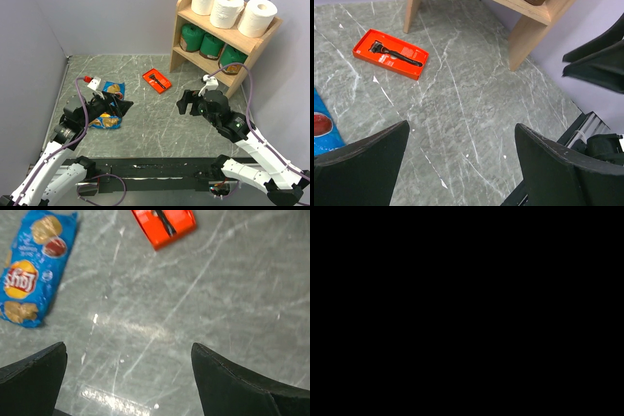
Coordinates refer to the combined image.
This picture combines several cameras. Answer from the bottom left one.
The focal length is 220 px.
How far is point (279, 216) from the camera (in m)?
0.41
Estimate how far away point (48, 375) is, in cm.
11.9
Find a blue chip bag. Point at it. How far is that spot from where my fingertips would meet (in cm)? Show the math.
Where the fingertips would meet: pixel (128, 348), depth ≈ 14.9 cm
Blue chip bag: pixel (28, 294), depth ≈ 50.4 cm
Forward = object depth - fingertip depth = 50.4 - 14.9 = 35.5 cm
Right of the fingertips ≈ -24.3 cm
Down from the fingertips ≈ -8.1 cm
Distance = √(forward² + right² + down²) = √(35.5² + (-24.3)² + (-8.1)²) = 43.8 cm
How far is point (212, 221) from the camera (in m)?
0.44
